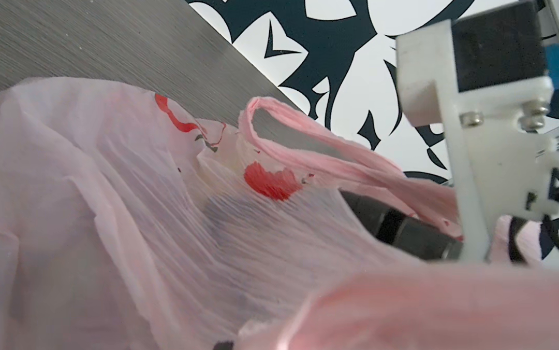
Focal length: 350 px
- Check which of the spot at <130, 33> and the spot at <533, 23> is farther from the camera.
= spot at <130, 33>
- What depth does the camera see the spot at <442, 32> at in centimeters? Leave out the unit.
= 14.0
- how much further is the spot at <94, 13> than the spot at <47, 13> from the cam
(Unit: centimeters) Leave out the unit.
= 5.0
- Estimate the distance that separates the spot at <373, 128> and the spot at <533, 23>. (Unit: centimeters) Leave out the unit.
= 68.0
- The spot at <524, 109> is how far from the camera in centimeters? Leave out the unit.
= 12.9
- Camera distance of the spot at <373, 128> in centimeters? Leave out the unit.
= 79.7
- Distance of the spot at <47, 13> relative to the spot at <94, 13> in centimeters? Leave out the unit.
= 5.7
